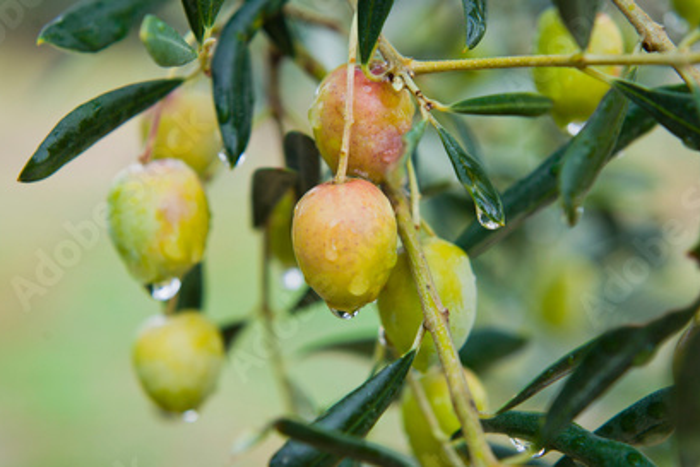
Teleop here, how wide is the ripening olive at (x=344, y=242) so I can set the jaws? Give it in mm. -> 17
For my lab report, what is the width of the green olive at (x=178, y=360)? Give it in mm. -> 21
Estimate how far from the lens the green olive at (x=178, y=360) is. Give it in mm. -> 275
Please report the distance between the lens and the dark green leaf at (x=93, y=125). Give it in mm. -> 224
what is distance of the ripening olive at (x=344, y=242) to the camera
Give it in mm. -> 201
